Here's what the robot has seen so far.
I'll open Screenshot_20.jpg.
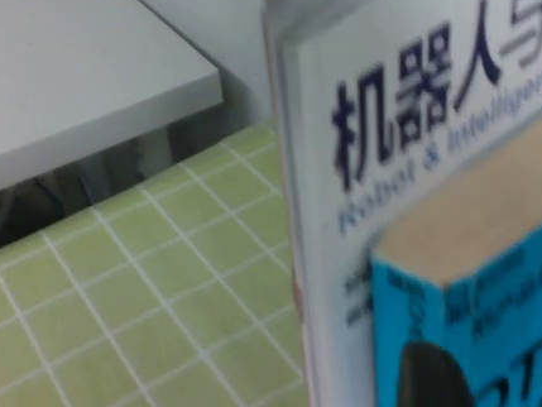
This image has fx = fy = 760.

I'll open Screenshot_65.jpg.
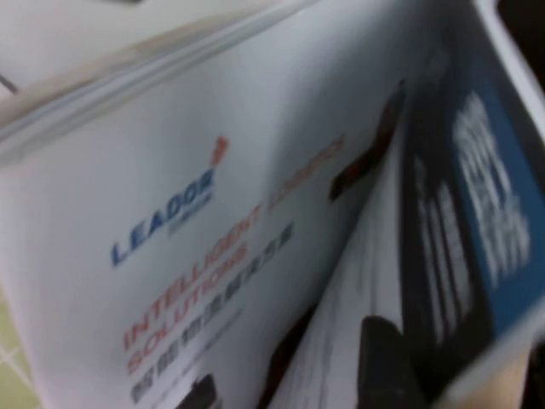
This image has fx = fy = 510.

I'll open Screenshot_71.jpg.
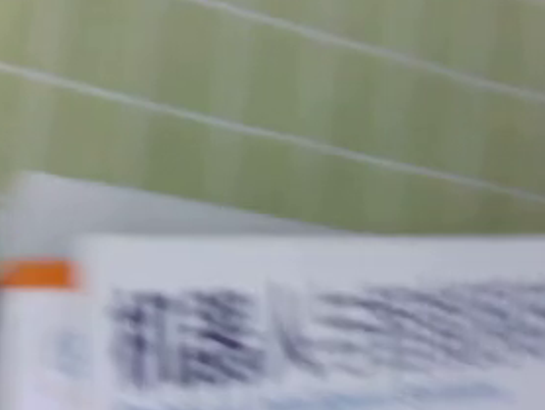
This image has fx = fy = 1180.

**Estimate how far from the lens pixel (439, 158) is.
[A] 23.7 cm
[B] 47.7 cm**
B

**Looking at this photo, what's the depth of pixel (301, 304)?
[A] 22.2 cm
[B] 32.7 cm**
B

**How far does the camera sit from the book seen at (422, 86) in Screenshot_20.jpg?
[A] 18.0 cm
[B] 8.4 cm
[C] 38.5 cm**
A

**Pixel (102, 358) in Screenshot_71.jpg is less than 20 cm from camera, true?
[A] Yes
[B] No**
B

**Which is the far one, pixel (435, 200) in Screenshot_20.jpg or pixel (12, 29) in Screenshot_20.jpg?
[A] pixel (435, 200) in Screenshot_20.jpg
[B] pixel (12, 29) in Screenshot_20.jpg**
B

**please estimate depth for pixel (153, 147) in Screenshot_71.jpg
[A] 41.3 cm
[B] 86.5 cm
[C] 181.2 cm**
A

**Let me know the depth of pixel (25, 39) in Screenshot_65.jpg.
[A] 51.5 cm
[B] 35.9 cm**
A

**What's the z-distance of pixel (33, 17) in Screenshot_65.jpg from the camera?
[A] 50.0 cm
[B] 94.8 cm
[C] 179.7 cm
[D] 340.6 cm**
A

